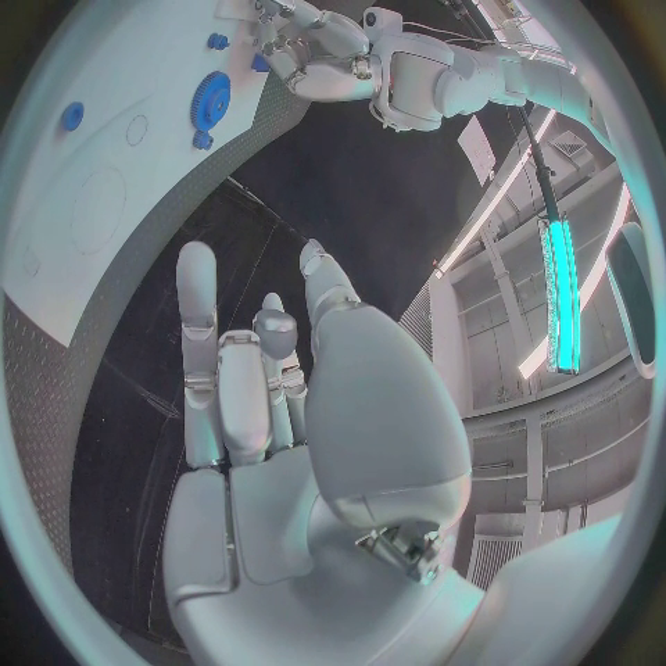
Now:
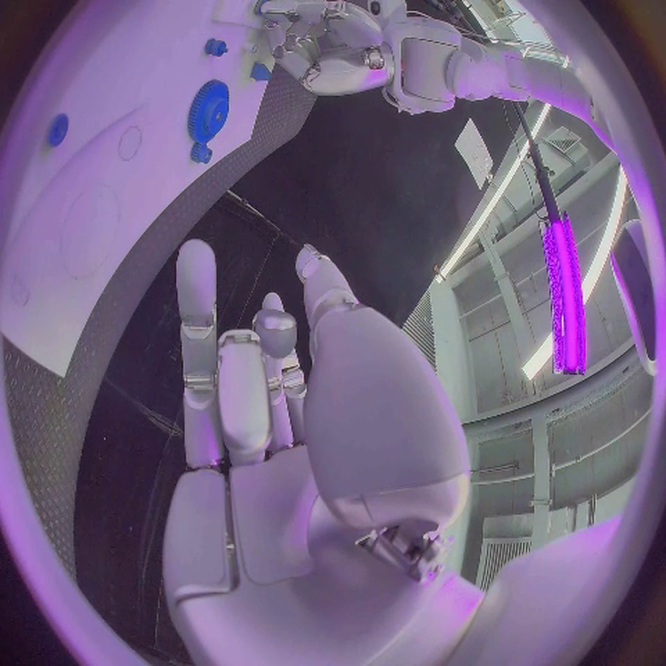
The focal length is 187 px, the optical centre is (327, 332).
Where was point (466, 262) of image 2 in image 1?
[467, 260]
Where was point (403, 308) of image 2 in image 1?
[401, 301]
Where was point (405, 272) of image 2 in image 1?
[404, 265]
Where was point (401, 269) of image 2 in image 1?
[400, 262]
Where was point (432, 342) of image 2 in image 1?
[429, 336]
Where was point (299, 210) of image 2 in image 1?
[299, 198]
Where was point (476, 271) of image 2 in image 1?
[476, 268]
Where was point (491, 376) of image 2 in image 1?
[488, 374]
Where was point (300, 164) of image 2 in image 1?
[301, 153]
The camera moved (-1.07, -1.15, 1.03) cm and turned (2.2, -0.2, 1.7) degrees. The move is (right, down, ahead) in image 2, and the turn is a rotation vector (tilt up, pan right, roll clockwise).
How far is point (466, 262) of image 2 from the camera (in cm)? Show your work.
In image 1: (467, 260)
Lens distortion: too large to triangulate
Estimated depth ≈ 252.1 cm
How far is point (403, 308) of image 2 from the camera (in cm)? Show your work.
In image 1: (401, 301)
Lens distortion: small
Corrected for the turn = (401, 301) rotated by (-2.2, 0.2, -1.7) degrees = (400, 306)
Disparity in x = 400 - 403 = -3 px, too small to triangulate
Estimated depth ≈ 118.9 cm
